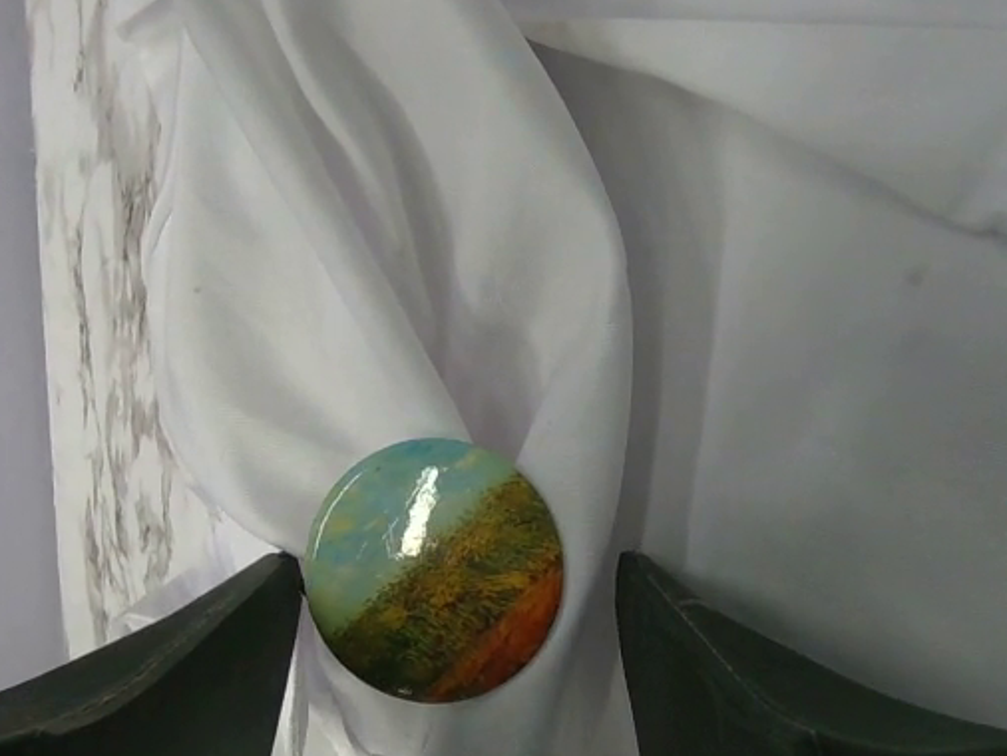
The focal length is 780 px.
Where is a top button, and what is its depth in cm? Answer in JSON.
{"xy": [432, 566], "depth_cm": 12.1}
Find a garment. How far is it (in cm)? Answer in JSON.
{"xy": [751, 261], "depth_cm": 12.3}
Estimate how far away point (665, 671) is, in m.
0.111
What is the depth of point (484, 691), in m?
0.125
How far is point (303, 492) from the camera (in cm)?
13.9
